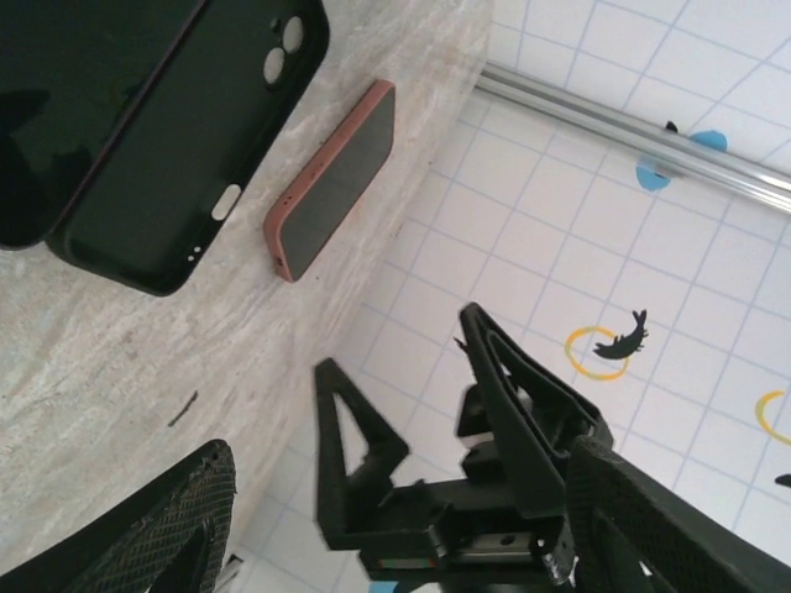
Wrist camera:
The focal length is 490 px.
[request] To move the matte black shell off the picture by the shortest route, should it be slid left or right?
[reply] Left.
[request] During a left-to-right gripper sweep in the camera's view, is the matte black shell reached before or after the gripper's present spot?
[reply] Before.
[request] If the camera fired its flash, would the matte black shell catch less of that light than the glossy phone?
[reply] No.
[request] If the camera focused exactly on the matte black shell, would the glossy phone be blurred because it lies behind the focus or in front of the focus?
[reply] Behind the focus.
